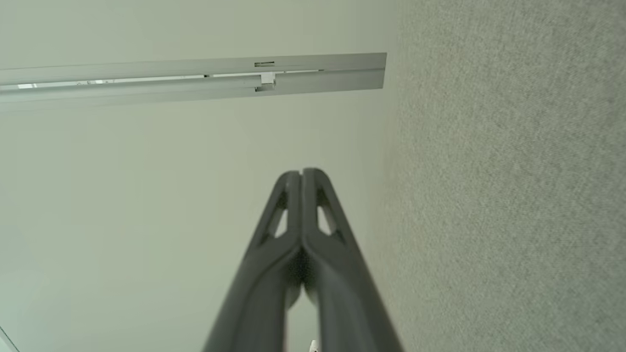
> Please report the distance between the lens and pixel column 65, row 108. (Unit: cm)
70.7 cm
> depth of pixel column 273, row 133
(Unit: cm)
81.7 cm
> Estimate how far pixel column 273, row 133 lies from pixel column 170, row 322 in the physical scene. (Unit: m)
0.645 m
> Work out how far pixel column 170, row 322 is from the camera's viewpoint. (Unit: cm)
112.4 cm
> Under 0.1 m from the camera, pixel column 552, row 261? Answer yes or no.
no
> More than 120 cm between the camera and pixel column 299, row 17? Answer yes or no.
no
